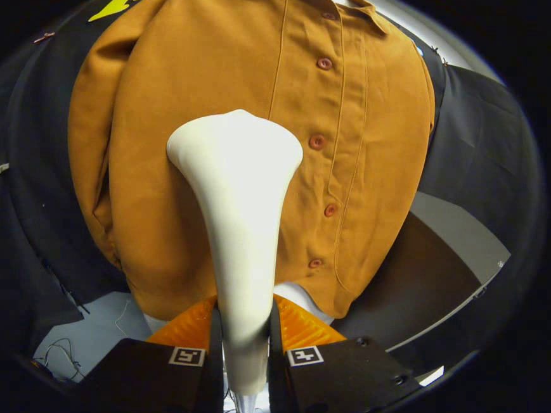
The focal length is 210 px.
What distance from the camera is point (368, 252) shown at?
0.819 ft

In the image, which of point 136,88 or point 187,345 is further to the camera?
point 136,88

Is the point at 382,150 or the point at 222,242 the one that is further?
the point at 382,150

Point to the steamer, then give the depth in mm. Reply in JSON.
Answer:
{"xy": [236, 209], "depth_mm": 108}

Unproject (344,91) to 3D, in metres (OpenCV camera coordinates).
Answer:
(0.072, -0.129, 0.166)

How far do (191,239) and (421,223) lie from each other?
274 mm

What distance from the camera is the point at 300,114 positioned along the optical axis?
169 mm

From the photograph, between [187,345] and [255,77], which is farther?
[255,77]

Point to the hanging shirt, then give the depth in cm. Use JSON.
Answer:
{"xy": [192, 102], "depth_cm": 13.6}

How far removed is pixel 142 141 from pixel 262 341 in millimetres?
188

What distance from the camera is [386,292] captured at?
9.94 inches

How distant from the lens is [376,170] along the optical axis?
21.4cm

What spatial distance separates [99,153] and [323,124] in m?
0.211

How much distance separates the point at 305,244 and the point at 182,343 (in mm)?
173

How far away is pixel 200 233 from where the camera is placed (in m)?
0.183

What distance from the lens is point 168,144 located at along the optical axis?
0.452 ft

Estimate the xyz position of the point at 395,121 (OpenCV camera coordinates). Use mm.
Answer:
(144, -113, 193)

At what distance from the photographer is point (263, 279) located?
0.110 meters

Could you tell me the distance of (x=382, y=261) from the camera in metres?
0.275
